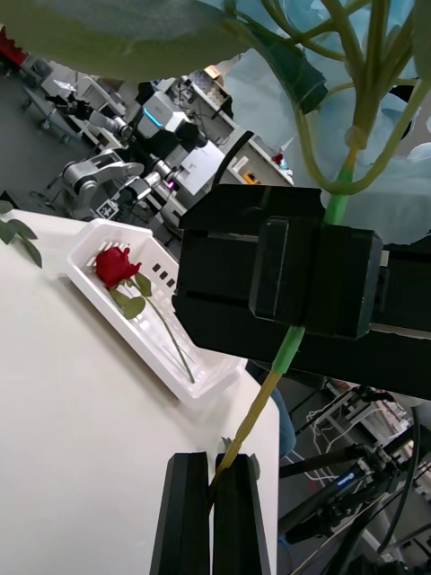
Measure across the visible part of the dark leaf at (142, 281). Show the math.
Real size ≈ 5.1 cm
Edges: (139, 273), (149, 296)
Size in pixels = sqrt((149 - 139)^2 + (296 - 273)^2) = 25 px
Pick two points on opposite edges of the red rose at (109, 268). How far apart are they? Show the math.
Real size ≈ 6.7 cm
Edges: (98, 276), (127, 257)
Size in pixels = sqrt((127 - 98)^2 + (276 - 257)^2) = 35 px
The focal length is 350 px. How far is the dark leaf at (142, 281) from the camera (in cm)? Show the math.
Distance = focal length * real size / size in pixels = 350 * 5.1 / 25 = 71.4 cm
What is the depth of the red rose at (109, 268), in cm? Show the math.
Distance = focal length * real size / size in pixels = 350 * 6.7 / 35 = 67.0 cm
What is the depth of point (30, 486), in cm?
31.1
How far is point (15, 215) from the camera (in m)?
0.663
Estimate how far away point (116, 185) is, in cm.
213.9
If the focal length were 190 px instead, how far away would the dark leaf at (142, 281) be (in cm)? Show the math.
Distance = focal length * real size / size in pixels = 190 * 5.1 / 25 = 38.8 cm
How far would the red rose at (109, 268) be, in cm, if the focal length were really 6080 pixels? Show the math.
Distance = focal length * real size / size in pixels = 6080 * 6.7 / 35 = 1163.9 cm
